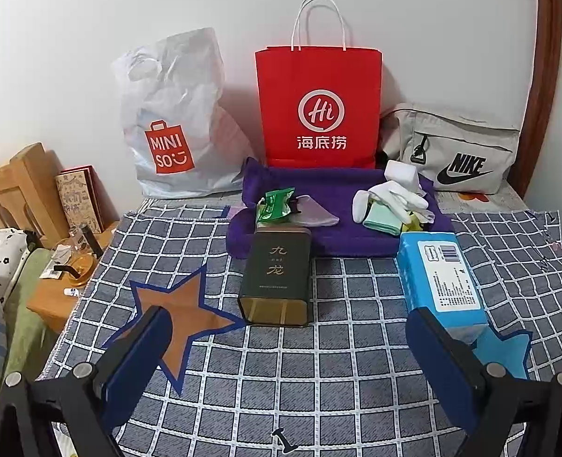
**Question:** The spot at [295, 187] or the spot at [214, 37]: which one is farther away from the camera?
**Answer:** The spot at [295, 187].

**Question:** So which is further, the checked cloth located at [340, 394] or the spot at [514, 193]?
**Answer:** The spot at [514, 193].

